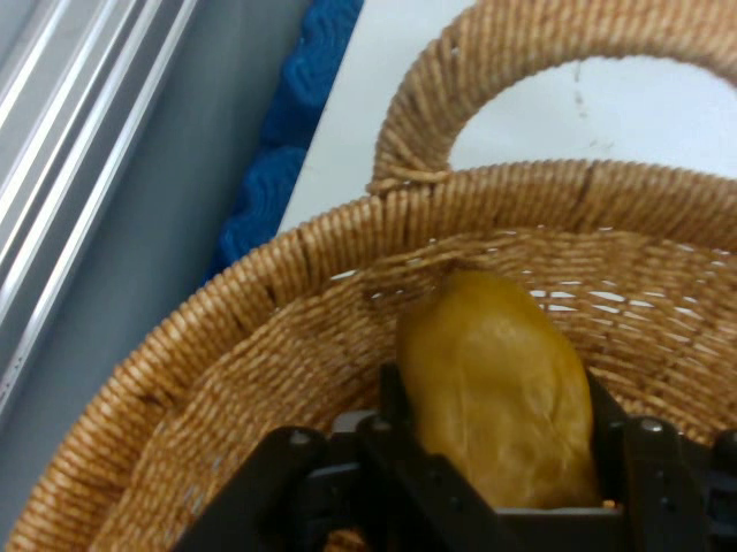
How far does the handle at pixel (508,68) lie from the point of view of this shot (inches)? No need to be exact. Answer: about 6 inches
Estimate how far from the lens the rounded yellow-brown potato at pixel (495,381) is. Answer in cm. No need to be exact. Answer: about 15 centimeters
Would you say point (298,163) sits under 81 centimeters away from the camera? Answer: yes
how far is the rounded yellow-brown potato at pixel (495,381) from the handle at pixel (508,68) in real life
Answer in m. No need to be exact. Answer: about 0.07 meters
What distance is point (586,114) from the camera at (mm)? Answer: about 288 millimeters
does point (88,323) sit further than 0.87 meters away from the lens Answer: no
